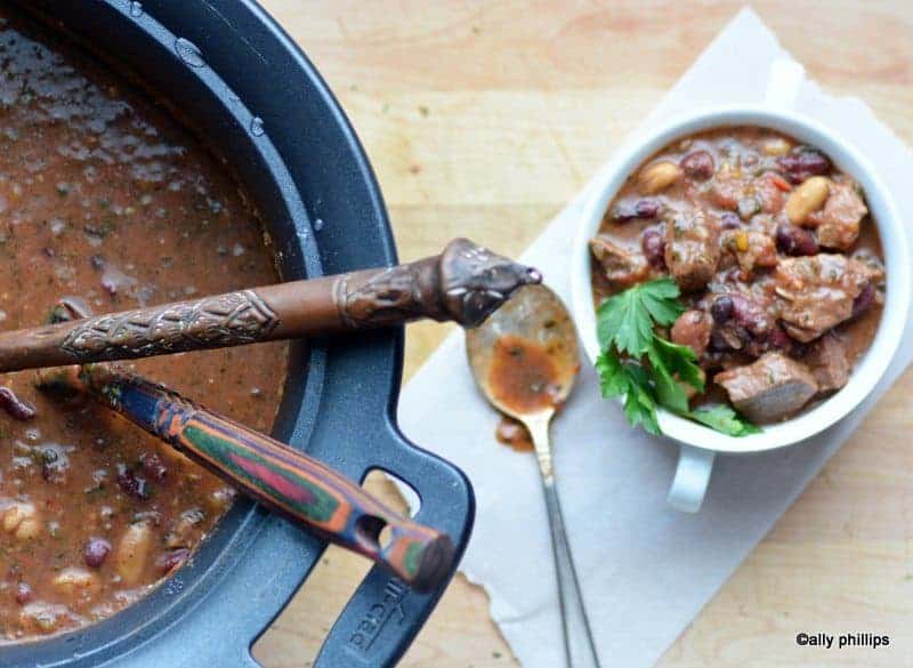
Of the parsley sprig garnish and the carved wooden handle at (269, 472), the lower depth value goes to the carved wooden handle.
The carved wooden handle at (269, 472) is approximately 18 millimeters in width.
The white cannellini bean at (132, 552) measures 11 millimeters across.
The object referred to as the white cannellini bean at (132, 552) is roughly 21 millimeters long.
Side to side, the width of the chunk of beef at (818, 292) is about 27 millimeters.
